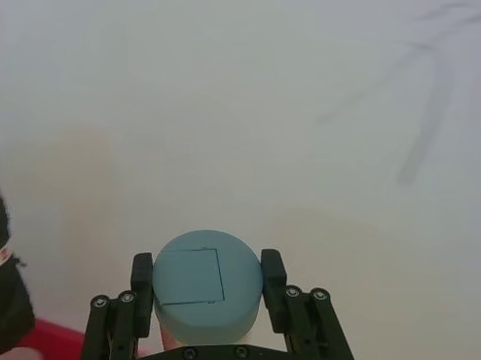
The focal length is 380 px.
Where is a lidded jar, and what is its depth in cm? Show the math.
Pixel: (205, 290)
Opposite edges: (154, 287), (262, 287)
Apparent span = 262 - 154 = 108 px
Physical span ≈ 4.4 cm
Distance from the camera = focal length × physical span / apparent span = 380 × 4.4 / 108 = 15.5 cm
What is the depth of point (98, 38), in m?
0.37
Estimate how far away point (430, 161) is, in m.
0.31
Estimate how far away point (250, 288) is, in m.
0.16
